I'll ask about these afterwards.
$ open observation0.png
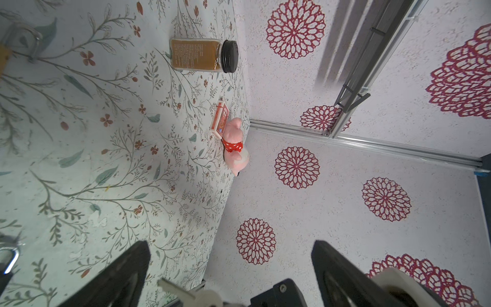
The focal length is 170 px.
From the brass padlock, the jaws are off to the right as seen in the photo.
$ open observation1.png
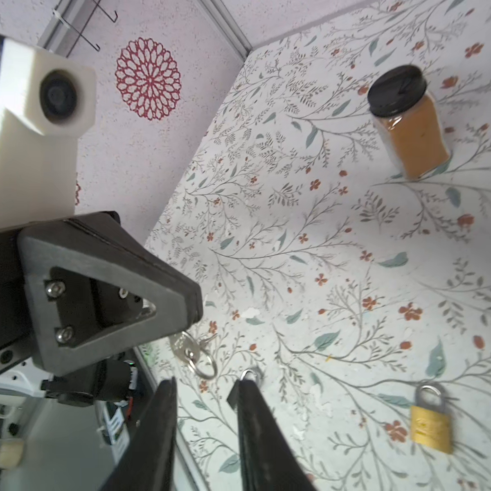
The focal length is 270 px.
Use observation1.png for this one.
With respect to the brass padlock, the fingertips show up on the left side of the frame.
